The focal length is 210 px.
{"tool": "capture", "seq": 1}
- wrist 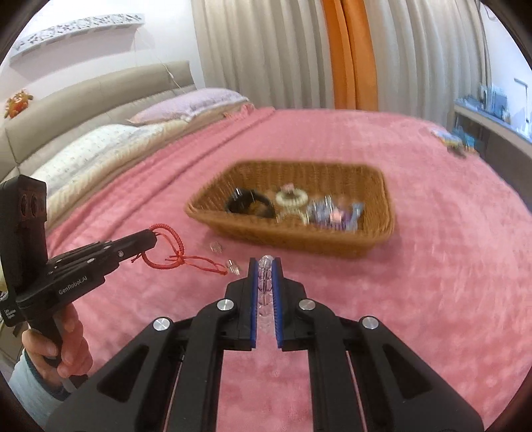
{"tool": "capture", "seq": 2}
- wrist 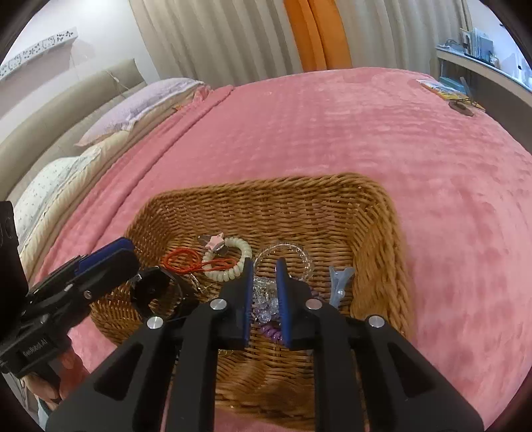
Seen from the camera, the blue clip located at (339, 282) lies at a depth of 14.4cm.
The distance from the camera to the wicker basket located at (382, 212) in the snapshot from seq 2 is 13.4cm.
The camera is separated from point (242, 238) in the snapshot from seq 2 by 22.5cm.
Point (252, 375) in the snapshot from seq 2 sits 11.8cm from the camera.
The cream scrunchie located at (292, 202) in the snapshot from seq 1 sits 31.9cm from the camera.
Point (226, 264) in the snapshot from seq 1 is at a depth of 27.0cm.
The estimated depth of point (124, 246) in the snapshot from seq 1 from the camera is 14.4cm.
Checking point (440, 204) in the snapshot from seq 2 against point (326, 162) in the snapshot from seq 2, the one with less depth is point (440, 204) in the snapshot from seq 2.
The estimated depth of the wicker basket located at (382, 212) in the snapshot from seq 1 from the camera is 22.4cm.
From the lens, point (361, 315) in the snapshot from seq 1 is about 17.9cm away.
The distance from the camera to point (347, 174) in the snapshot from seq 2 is 16.8cm.
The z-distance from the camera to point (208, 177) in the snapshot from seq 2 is 35.9cm.
